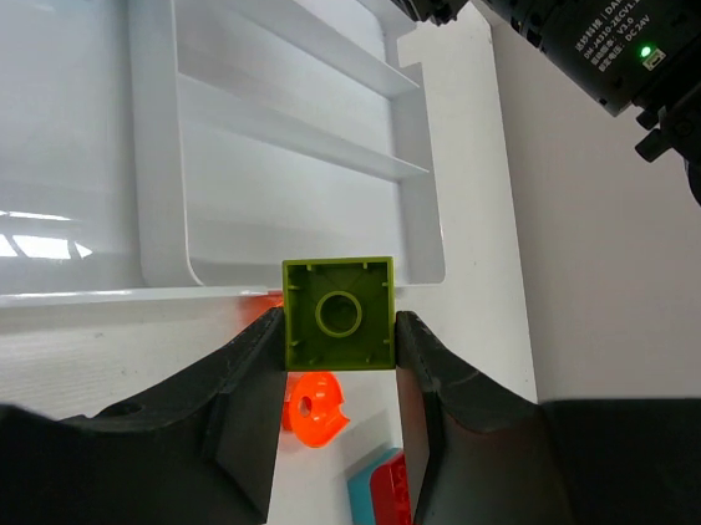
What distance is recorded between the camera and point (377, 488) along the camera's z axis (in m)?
0.325

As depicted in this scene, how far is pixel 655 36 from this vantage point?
18.1 cm

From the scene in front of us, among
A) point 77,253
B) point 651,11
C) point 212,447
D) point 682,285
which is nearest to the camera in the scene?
point 212,447

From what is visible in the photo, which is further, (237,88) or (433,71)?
(433,71)

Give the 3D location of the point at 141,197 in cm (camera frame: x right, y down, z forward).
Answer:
(-9.9, -3.1, 23.4)

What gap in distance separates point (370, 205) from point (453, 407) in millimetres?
339

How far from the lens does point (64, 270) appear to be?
209 millimetres

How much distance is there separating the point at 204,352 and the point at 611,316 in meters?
0.620

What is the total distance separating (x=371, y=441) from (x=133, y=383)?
19.9 cm

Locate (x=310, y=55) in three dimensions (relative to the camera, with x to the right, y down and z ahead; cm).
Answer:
(-3.0, -15.5, 36.5)

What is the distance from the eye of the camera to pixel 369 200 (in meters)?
0.404

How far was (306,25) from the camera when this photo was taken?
33.1cm

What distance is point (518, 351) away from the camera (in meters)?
0.663

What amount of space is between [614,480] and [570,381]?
76.7 centimetres

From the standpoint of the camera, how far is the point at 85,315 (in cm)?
21.5

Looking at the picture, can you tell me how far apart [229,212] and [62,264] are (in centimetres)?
9.6

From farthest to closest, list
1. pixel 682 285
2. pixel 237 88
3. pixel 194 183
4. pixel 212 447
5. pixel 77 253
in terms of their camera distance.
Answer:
pixel 682 285
pixel 237 88
pixel 194 183
pixel 77 253
pixel 212 447

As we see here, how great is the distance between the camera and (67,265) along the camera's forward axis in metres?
0.210

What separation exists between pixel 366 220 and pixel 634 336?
0.490 meters

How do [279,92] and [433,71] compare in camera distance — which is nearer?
[279,92]

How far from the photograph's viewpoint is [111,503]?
5.0cm

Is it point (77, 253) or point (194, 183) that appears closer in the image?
point (77, 253)

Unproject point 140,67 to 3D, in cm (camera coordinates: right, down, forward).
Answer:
(-10.2, -9.4, 23.8)
